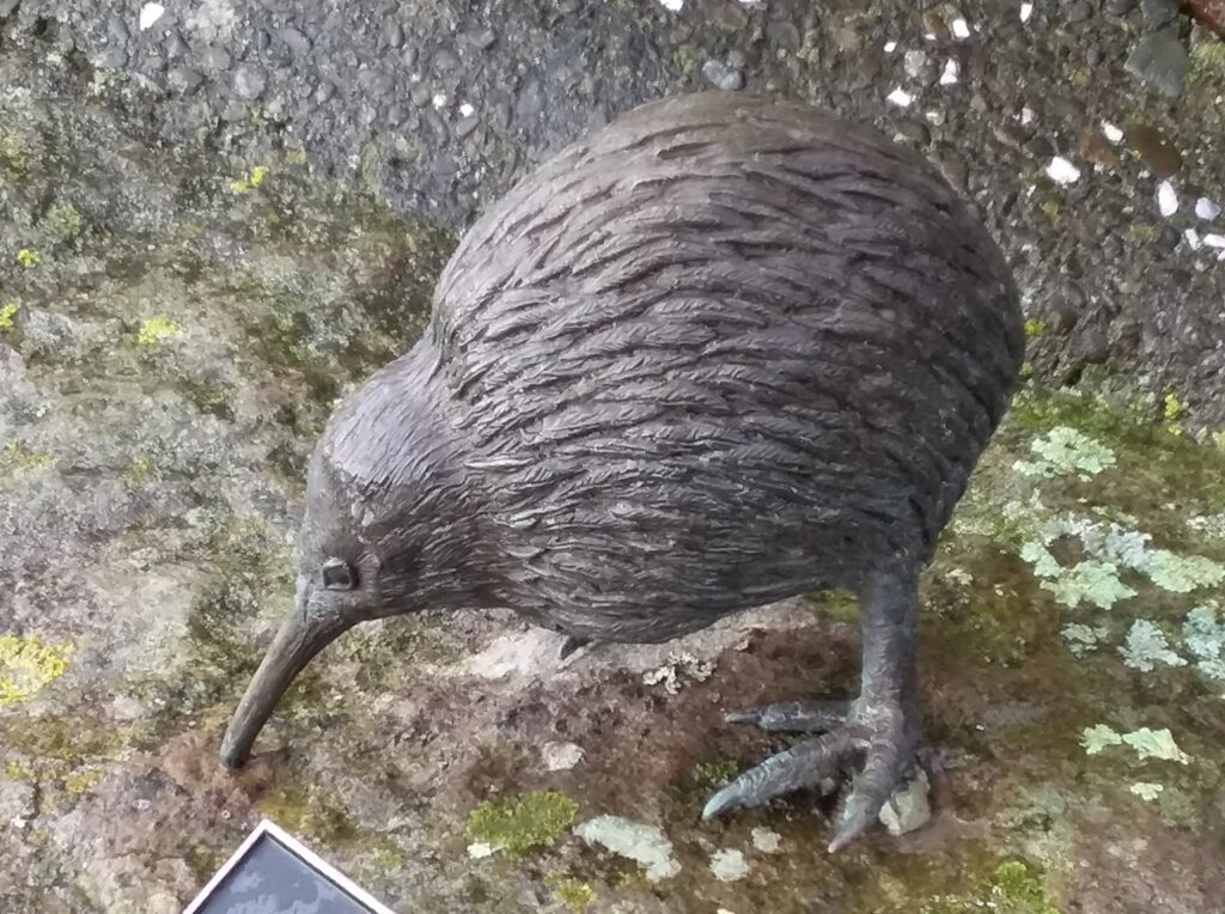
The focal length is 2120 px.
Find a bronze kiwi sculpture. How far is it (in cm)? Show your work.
Pixel: (680, 416)
Edges: (226, 735), (1005, 263)
Span in the image = √((1005 − 226)² + (735 − 263)²) = 911 px
Actual span ≈ 36.0 cm
Depth = focal length × actual span ÷ span in the image = 2120 × 36.0 ÷ 911 = 83.8 cm
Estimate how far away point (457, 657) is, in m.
1.003
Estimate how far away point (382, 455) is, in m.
0.859
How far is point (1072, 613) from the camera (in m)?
1.031
